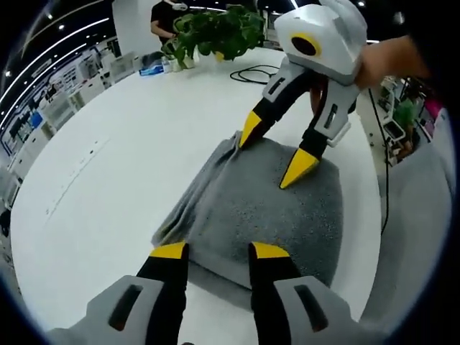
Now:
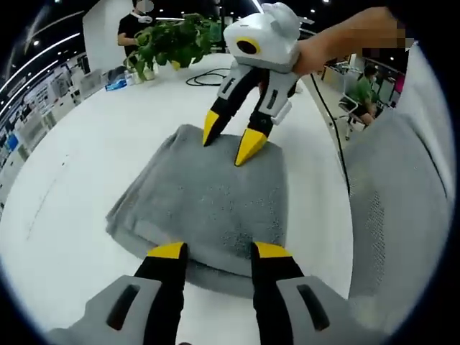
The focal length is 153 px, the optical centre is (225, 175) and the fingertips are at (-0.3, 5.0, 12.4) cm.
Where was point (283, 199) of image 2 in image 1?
[338, 229]
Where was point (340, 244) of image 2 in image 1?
[368, 274]
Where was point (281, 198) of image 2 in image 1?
[337, 228]
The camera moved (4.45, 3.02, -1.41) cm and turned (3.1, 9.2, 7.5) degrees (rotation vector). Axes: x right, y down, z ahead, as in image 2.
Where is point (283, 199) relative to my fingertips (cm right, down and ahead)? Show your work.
Same point in image 1: (338, 229)
Lens distortion: too large to triangulate
Estimated depth ≈ 15.6 cm
Right of the camera ≈ 6.2 cm
Down from the camera ≈ 2.6 cm
Offset = (right, down, depth) - fingertips = (6.2, 2.6, 15.6) - (-0.3, 5.0, 12.4) = (6.5, -2.4, 3.2) cm
Would the fingertips close on that exact spot? no
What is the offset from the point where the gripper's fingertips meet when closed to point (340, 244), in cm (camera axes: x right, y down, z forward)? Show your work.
Same point in image 1: (368, 274)
Lens distortion: too large to triangulate
Estimated depth ≈ 14.4 cm
Right of the camera ≈ 15.1 cm
Down from the camera ≈ 9.0 cm
Offset = (right, down, depth) - fingertips = (15.1, 9.0, 14.4) - (-0.3, 5.0, 12.4) = (15.4, 4.0, 2.0) cm
Would the fingertips close on that exact spot? no
